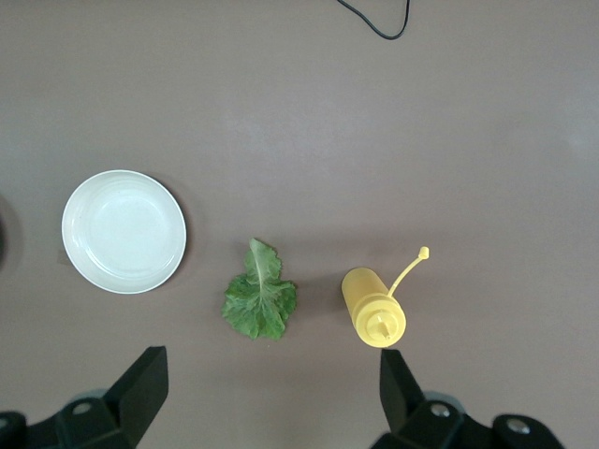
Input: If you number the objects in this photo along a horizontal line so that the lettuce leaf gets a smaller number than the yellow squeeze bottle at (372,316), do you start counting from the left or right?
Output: Left.
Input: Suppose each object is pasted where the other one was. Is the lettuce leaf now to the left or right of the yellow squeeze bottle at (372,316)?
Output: Right.
